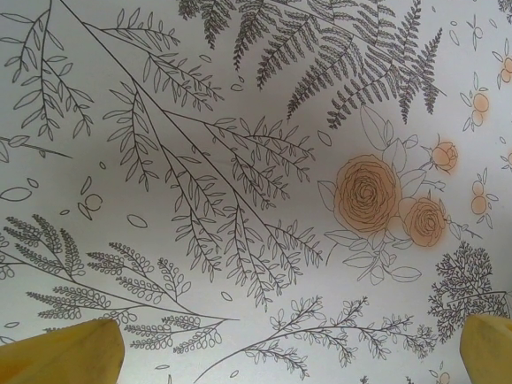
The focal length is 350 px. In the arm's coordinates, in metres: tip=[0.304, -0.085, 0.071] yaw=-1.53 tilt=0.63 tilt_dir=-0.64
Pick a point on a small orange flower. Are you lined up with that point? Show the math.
Small orange flower: pixel (445, 153)
Where the gripper would land if it went straight down: (234, 291)
Offset right in the picture ≈ 0.122 m
Offset up in the picture ≈ 0.065 m
Picture right, in the arm's axes = (cos(yaw), sin(yaw)) = (cos(-1.53), sin(-1.53)) = (0.041, -0.999)
Picture up, in the arm's axes = (-sin(yaw), cos(yaw)) = (0.999, 0.041)
Move = offset right × picture right + offset up × picture up = 0.122 × (0.041, -0.999) + 0.065 × (0.999, 0.041) = (0.070, -0.119) m
New position = tip + move = (0.304, -0.085) + (0.070, -0.119) = (0.374, -0.204) m
Length of the move = √(0.070² + (-0.119)²) = 0.138 m
Lined up (within 0.02 m)? 0.138 ≥ 0.02, so no
